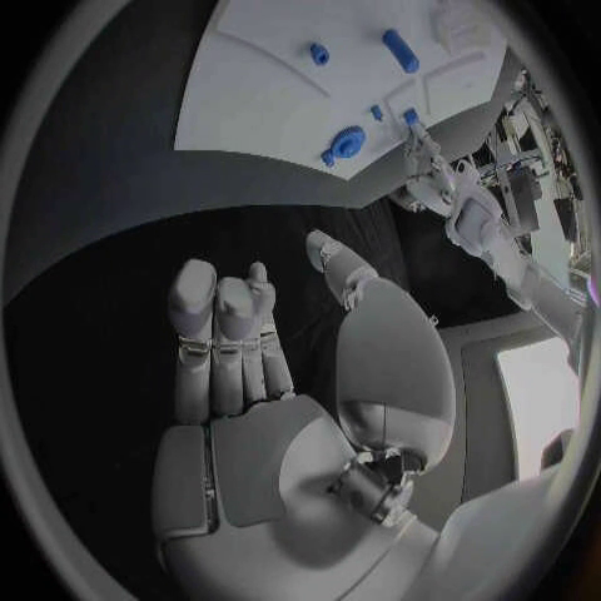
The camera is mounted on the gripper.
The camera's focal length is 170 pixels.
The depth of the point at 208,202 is 9.9 inches.
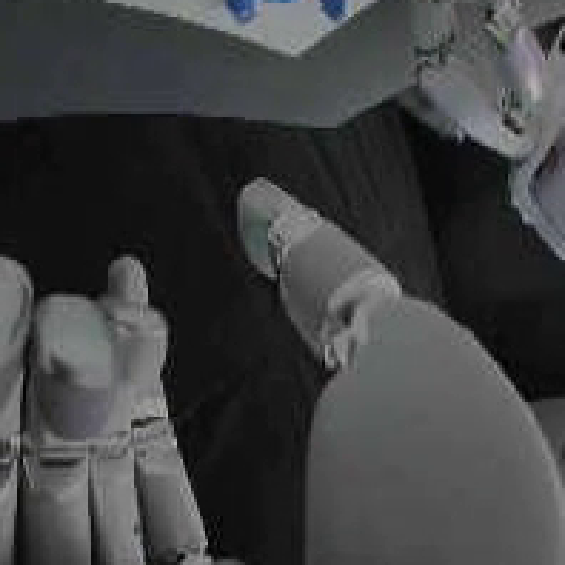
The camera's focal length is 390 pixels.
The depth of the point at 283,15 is 13.1 inches.
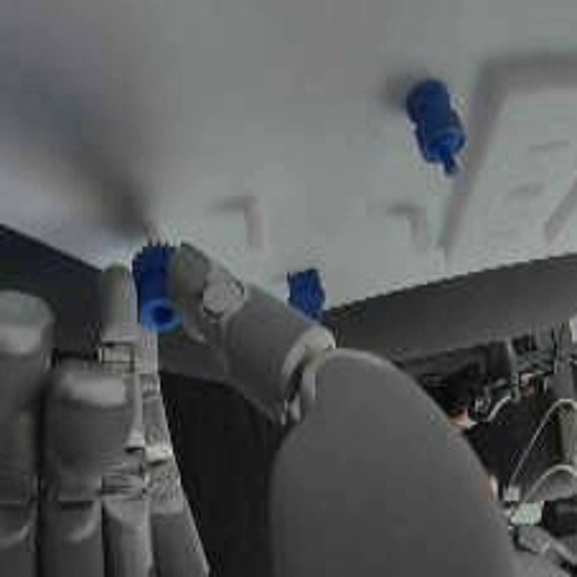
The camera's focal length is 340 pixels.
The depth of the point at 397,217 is 6.5 inches.
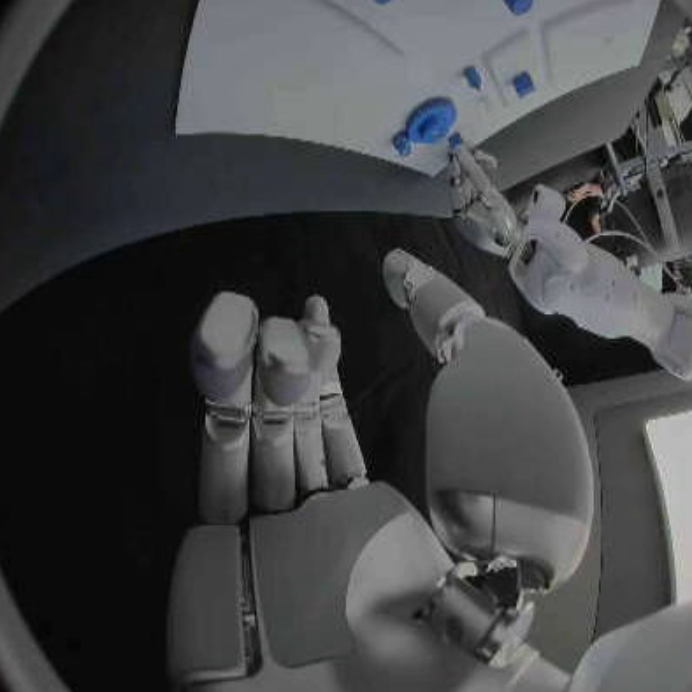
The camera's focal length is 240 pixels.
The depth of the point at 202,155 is 6.4 inches.
